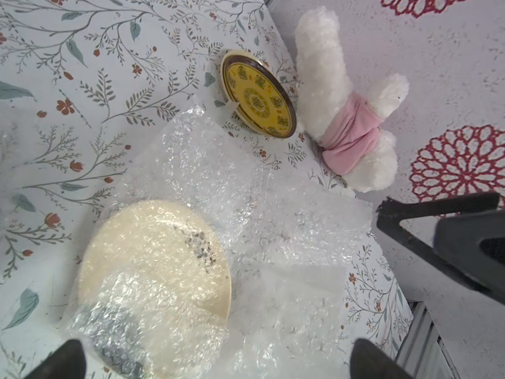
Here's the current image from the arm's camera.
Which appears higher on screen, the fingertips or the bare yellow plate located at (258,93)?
The bare yellow plate located at (258,93)

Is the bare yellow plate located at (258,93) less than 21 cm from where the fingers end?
No

